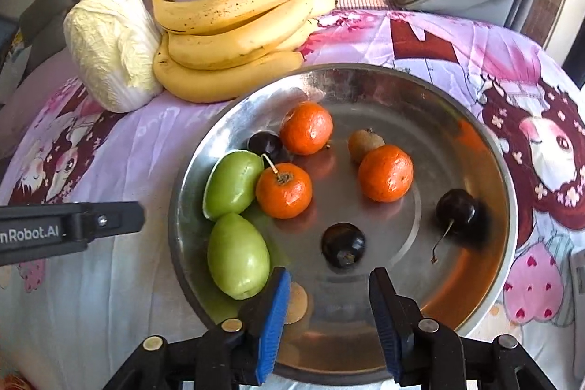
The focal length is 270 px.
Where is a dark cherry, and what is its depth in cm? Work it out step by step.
Location: (342, 241)
Edge pixels: (327, 229), (359, 260)
Size in pixels = √((359 - 327)² + (260 - 229)²) = 45 px
Physical size ≈ 2.6 cm
Distance = focal length × physical size / size in pixels = 270 × 2.6 / 45 = 15.6 cm
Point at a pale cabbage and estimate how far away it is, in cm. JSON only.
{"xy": [117, 74], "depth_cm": 19.3}
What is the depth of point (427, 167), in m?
0.194
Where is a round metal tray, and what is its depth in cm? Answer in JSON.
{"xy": [333, 347], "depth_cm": 13.9}
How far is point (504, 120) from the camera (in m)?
0.205
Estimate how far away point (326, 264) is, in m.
0.170
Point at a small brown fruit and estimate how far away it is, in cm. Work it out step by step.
Location: (362, 142)
Edge pixels: (350, 153), (375, 133)
Size in pixels = √((375 - 350)² + (153 - 133)²) = 32 px
Physical size ≈ 2.3 cm
Distance = focal length × physical size / size in pixels = 270 × 2.3 / 32 = 19.4 cm
